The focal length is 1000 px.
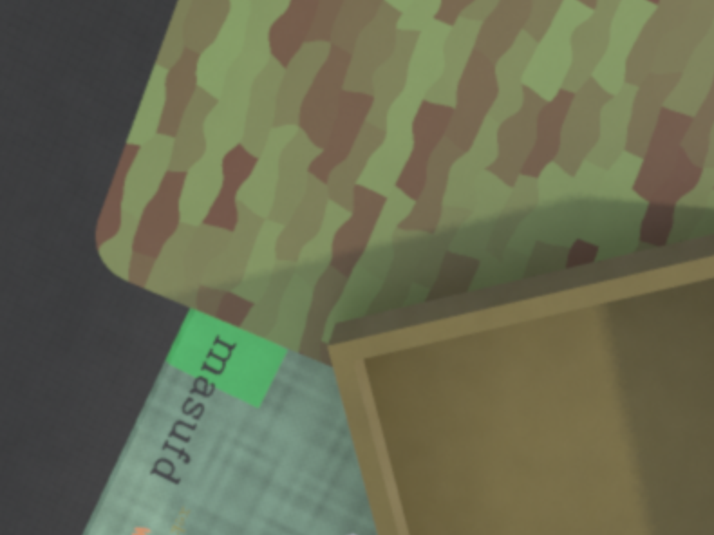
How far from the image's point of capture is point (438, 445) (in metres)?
0.335

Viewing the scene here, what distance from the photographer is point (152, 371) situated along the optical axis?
3.963ft

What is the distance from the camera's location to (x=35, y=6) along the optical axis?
114.2cm

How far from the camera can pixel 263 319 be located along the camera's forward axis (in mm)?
334

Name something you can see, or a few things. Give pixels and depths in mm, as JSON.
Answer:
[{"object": "tray", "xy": [638, 490], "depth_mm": 334}]

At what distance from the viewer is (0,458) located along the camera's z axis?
1.239 m

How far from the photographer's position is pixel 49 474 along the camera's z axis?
4.064ft
